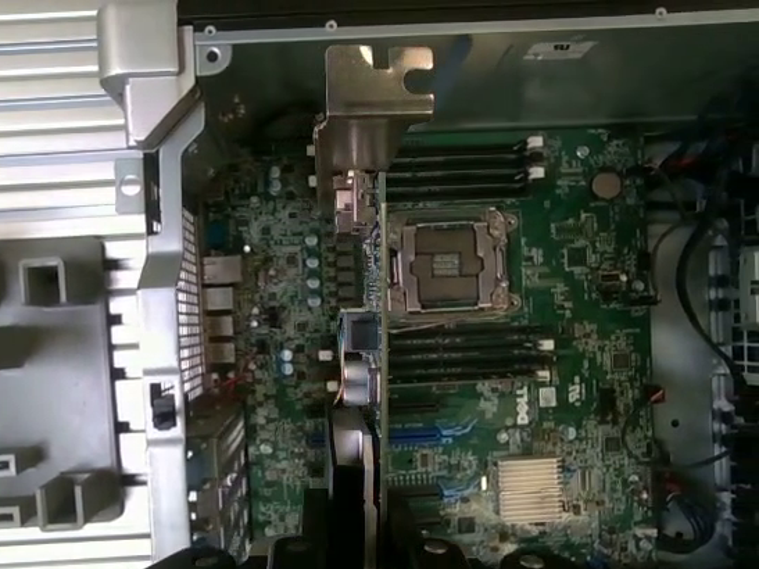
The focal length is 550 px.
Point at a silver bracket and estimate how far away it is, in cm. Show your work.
Pixel: (372, 110)
Endpoints: (370, 226), (375, 68)
Apparent size = √((375 − 370)² + (226 − 68)²) = 158 px
Actual size ≈ 4.1 cm
Distance from the camera = focal length × actual size ÷ apparent size = 550 × 4.1 ÷ 158 = 14.3 cm
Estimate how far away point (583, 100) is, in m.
0.332
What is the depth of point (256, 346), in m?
0.372
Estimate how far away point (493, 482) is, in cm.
38.0
